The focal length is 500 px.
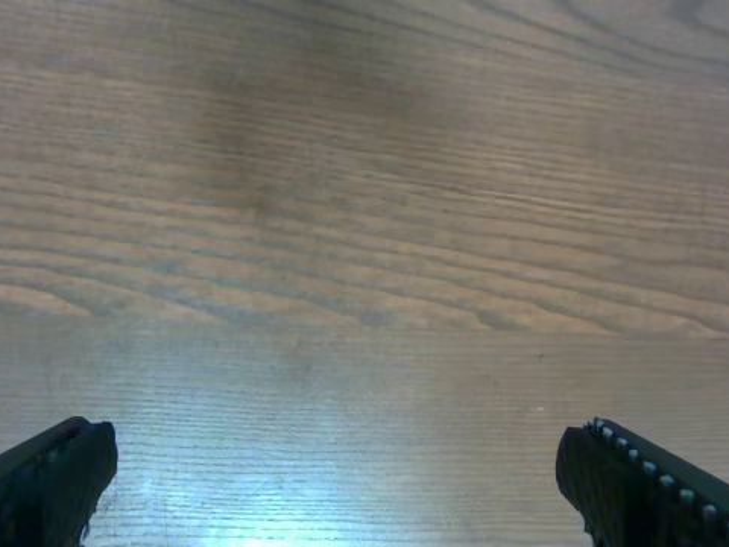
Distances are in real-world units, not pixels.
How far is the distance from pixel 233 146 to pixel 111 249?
0.312 feet

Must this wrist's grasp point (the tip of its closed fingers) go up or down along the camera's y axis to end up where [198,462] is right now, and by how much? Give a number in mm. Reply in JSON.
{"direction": "down", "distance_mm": 79}

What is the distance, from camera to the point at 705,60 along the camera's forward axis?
386mm

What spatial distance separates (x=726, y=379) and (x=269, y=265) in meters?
0.348

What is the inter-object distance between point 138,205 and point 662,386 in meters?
0.379

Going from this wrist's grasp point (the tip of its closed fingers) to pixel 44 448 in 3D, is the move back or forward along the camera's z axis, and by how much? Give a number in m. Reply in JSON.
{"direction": "back", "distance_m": 0.021}

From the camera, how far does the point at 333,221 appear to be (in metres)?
0.314

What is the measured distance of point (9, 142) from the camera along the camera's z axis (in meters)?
0.272

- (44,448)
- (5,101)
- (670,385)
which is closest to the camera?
(44,448)

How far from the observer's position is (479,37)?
0.342m

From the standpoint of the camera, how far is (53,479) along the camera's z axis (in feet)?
0.240

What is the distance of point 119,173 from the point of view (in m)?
0.285

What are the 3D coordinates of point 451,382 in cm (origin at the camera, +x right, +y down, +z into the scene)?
(5.7, 7.1, 32.8)

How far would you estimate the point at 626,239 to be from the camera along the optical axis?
1.191ft

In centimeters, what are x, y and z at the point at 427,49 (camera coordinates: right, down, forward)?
(4.2, -15.1, 33.3)

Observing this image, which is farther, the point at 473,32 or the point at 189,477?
the point at 473,32

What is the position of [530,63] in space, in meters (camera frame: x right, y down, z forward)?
(0.116, -0.148, 0.351)

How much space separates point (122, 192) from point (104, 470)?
0.766 ft

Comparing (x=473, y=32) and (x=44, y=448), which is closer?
(x=44, y=448)

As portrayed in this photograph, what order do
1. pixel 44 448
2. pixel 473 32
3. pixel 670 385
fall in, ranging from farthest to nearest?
1. pixel 670 385
2. pixel 473 32
3. pixel 44 448

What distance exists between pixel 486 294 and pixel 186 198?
20.3cm

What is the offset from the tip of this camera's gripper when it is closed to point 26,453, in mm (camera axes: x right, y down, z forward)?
(-46, -7, -23)

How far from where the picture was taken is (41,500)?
0.070 metres

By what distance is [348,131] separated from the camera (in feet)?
1.045

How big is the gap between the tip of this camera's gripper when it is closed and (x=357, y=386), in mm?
222

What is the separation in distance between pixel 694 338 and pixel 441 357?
0.199 meters
